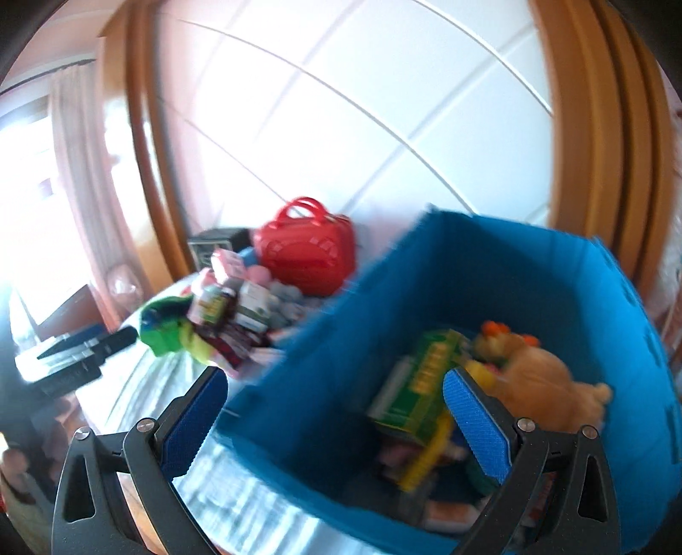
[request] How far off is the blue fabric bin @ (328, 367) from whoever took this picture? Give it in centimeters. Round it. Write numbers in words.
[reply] twenty-six centimetres
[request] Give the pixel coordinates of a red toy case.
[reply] (308, 251)
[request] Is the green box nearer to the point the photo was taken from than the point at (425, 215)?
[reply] yes
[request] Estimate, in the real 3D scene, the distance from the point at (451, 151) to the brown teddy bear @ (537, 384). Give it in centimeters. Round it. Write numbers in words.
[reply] sixty-five centimetres
